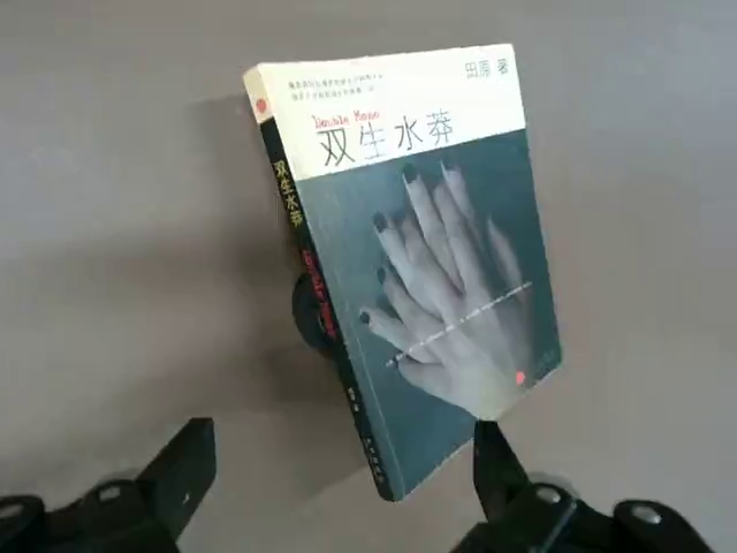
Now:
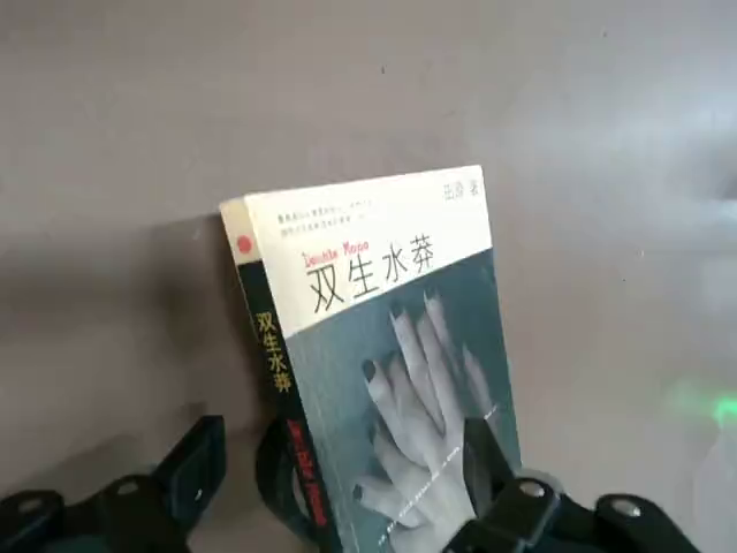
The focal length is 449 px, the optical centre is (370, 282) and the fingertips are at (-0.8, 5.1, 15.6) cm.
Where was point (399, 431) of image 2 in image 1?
[410, 280]
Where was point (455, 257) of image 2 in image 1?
[479, 134]
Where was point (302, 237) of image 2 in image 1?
[312, 103]
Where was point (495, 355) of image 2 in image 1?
[528, 234]
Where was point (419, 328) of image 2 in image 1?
[436, 196]
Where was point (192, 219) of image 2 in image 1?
[233, 96]
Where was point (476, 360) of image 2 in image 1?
[503, 237]
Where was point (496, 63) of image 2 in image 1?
out of view
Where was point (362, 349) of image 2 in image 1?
[373, 203]
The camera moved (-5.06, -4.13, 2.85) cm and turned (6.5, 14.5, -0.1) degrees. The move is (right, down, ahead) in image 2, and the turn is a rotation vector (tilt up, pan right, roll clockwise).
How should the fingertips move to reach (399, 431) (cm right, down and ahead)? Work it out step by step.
In image 1: (410, 280)
Lens distortion: small
Corrected for the turn = (410, 280) rotated by (-6.5, -14.5, 0.1) degrees = (295, 332)
Disparity in x = 295 - 399 = -104 px
Pixels from centre = 295 - 370 = -75 px
Depth = (focal length * move right - pixels from centre * move ahead) / disparity = (449 * (-5.06) - (-75) * 2.85) / (-104) = (-2271.94 - (-213.75)) / (-104) = -2058.19 / (-104) = 19.8 cm
Right of the camera = (x - centre x) * depth / focal length = (399 - 370) * 19.8 / 449 = 1.3 cm
Down from the camera = (y - centre y) * depth / focal length = (431 - 282) * 19.8 / 449 = 6.6 cm
Offset = (right, down, depth) - fingertips = (1.3, 6.6, 19.8) - (-0.8, 5.1, 15.6) = (2.1, 1.5, 4.2) cm
If I closed now, would that point be between the fingertips? no
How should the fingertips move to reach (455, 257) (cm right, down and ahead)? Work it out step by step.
In image 1: (479, 134)
Lens distortion: small
Corrected for the turn = (479, 134) rotated by (-6.5, -14.5, 0.1) degrees = (362, 192)
Disparity in x = 362 - 455 = -93 px
Pixels from centre = 362 - 370 = -8 px
Depth = (focal length * move right - pixels from centre * move ahead) / disparity = (449 * (-5.06) - (-8) * 2.85) / (-93) = (-2271.94 - (-22.8)) / (-93) = -2249.14 / (-93) = 24.2 cm
Right of the camera = (x - centre x) * depth / focal length = (455 - 370) * 24.2 / 449 = 4.6 cm
Down from the camera = (y - centre y) * depth / focal length = (257 - 282) * 24.2 / 449 = -1.3 cm
Offset = (right, down, depth) - fingertips = (4.6, -1.3, 24.2) - (-0.8, 5.1, 15.6) = (5.4, -6.4, 8.6) cm
If I closed now, would that point be between the fingertips? no
